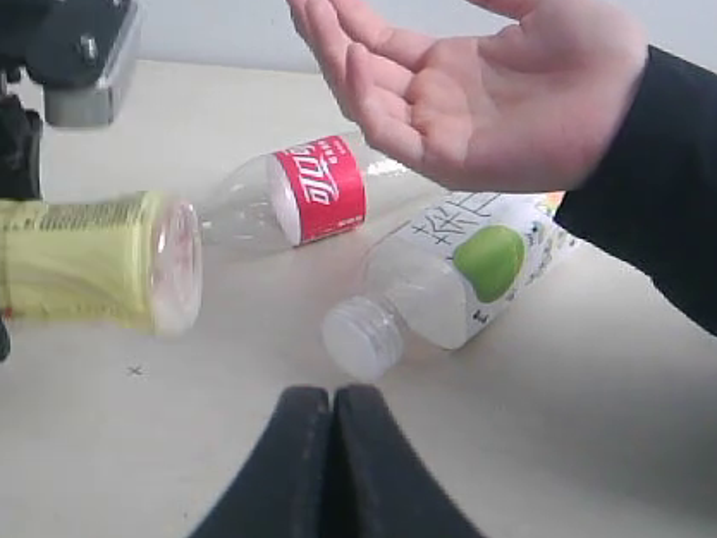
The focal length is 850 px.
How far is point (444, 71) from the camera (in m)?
0.348
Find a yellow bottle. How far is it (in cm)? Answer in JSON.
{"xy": [116, 262], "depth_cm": 33.1}
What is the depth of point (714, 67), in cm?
68.8
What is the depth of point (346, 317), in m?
0.433
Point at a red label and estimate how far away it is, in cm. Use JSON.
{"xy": [322, 169], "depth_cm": 54.4}
